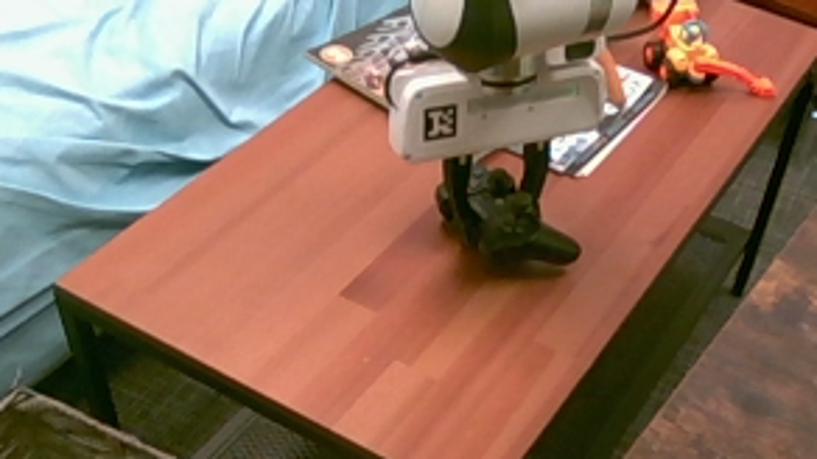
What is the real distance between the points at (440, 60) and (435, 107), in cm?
4.0
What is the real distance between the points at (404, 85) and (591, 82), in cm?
17.2
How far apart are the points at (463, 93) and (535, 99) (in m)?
0.073
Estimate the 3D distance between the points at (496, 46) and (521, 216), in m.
0.310
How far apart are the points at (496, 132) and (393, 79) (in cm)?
10.8
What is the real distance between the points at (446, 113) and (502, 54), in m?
0.179
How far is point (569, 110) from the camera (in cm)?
98.9
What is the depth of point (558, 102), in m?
0.979
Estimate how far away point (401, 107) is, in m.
0.927
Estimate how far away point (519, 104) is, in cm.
96.5
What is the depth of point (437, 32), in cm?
78.3
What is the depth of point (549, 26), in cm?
77.8
